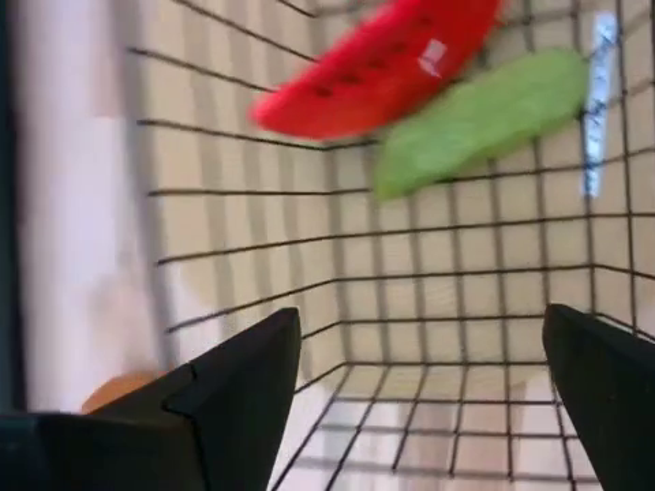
Q: Tell me the gap between the fingertips and the bumpy green vegetable.
A. 0.149 m
B. 0.104 m
C. 0.306 m
D. 0.214 m
A: A.
Q: How far must I push the gripper forward so the fingertips line up with the watermelon slice located at 390,66?
A. 0.247 m
B. 0.146 m
A: B.
Q: How much left-right adjustment before the fingers are lined up with the watermelon slice located at 390,66, in m?
A: 0.005 m left.
